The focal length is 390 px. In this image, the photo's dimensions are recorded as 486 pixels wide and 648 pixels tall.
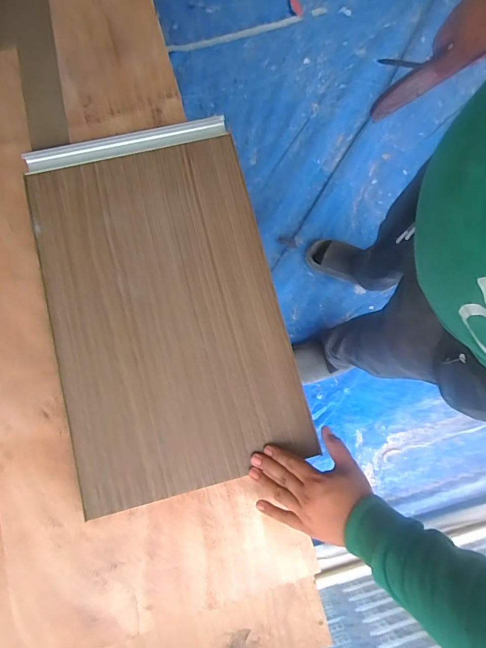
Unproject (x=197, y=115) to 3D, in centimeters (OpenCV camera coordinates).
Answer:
(-16.0, -73.7, 139.1)

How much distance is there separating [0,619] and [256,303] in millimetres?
528

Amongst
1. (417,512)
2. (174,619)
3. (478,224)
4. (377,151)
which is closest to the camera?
(478,224)

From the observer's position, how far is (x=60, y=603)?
0.51 meters

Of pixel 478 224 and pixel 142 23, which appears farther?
pixel 142 23

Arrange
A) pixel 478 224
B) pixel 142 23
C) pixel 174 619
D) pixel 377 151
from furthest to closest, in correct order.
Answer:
pixel 377 151 → pixel 142 23 → pixel 174 619 → pixel 478 224

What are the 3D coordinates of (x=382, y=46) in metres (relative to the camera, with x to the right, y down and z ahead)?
(0.496, -0.985, 1.397)

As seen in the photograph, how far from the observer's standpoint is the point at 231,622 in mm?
521

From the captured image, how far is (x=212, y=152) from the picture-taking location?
61.9cm

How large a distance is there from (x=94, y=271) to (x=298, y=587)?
0.53 m

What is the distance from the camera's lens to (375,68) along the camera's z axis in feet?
4.43

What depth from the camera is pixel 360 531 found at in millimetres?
427

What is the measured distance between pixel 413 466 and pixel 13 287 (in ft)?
3.68

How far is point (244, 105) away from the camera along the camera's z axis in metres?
1.36

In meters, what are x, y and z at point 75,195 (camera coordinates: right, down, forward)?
(-0.254, -0.195, 0.598)

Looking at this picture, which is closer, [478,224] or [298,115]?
[478,224]

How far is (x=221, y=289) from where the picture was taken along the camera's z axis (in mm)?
584

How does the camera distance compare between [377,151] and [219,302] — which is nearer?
[219,302]

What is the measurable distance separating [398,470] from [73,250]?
1.06 metres

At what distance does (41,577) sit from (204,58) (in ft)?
5.06

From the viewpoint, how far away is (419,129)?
1.35 meters

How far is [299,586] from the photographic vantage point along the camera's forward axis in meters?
0.54

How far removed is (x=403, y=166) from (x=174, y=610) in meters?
1.37
